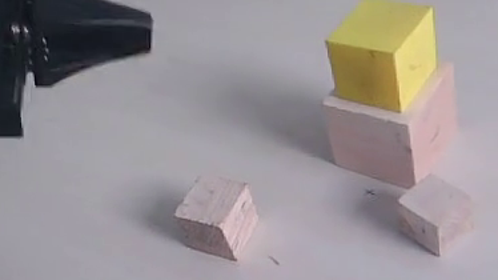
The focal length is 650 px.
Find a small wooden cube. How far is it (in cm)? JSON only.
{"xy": [216, 215], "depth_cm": 55.2}
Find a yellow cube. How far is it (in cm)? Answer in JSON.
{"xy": [382, 51], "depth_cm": 49.0}
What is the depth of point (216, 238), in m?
0.561
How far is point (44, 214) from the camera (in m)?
0.697
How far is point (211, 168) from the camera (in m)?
0.666
